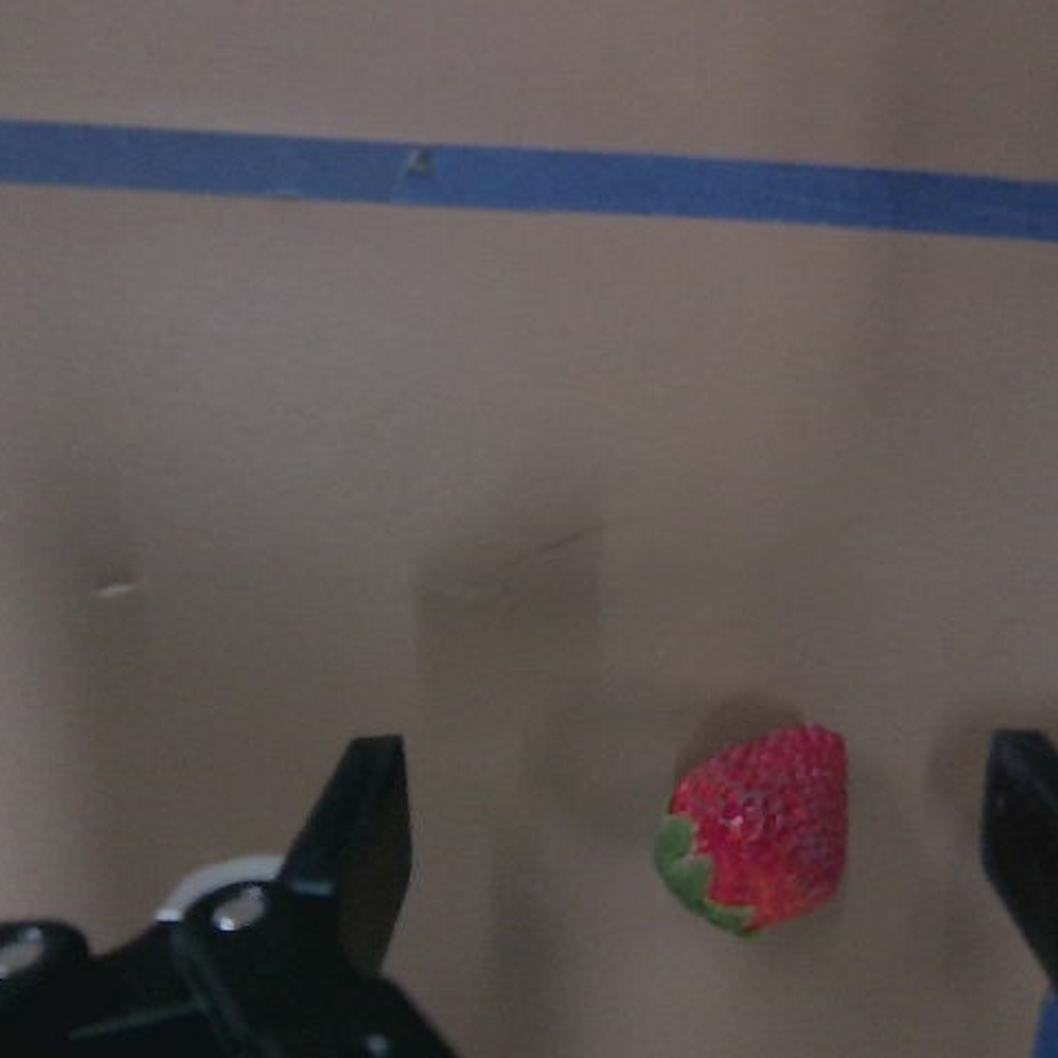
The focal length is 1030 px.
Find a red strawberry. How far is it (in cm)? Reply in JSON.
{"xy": [750, 847], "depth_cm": 16.9}
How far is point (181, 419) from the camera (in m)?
0.173
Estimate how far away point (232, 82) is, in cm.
16.2
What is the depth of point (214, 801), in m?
0.190
